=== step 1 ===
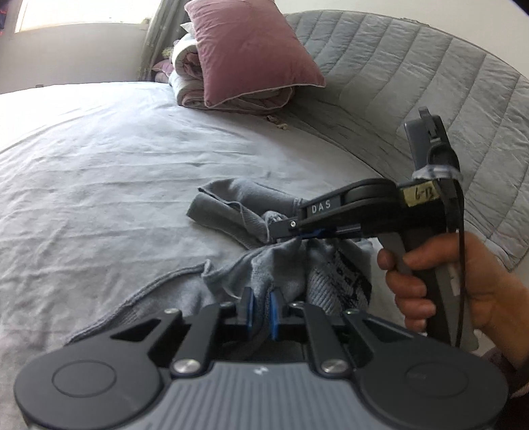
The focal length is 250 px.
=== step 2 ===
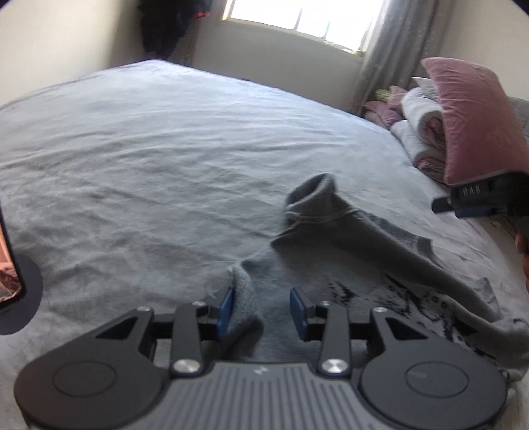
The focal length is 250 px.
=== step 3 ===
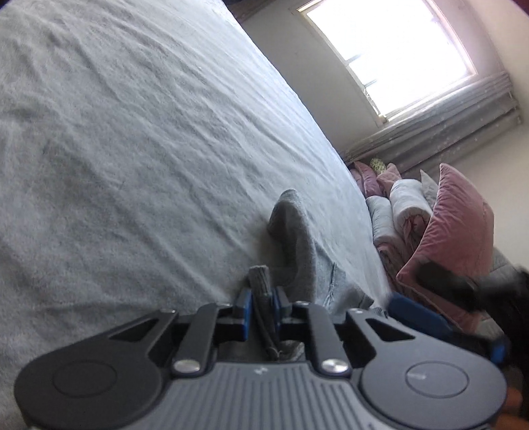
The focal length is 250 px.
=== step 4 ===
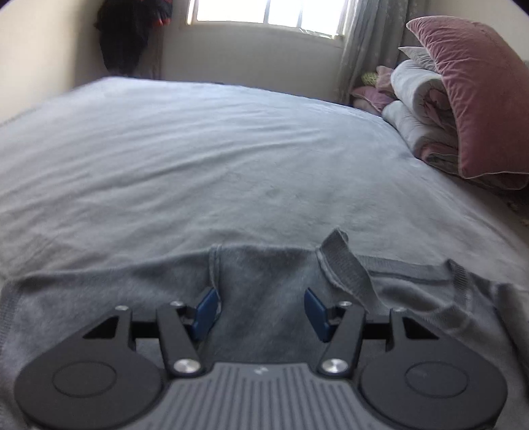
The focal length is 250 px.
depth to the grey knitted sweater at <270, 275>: 18 cm
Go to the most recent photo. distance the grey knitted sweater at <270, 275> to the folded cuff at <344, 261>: 6 cm
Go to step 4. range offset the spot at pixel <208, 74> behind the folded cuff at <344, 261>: 178 cm
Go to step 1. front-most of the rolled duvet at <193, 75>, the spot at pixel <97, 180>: The spot at pixel <97, 180>
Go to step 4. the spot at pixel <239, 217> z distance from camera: 24 cm
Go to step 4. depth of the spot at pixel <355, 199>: 32 cm
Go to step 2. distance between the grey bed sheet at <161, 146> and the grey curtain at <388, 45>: 224 cm
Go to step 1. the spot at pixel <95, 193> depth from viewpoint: 30 cm
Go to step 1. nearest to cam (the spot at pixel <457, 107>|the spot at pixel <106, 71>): The spot at pixel <457, 107>
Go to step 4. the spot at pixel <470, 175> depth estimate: 44 cm
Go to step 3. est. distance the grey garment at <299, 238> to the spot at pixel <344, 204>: 49 cm
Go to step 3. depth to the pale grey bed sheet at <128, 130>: 14 cm
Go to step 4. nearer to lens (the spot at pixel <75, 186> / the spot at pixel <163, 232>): The spot at pixel <163, 232>
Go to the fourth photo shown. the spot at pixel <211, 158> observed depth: 35 cm
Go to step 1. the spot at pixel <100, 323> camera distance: 16 cm
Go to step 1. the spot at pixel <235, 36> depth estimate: 69 cm
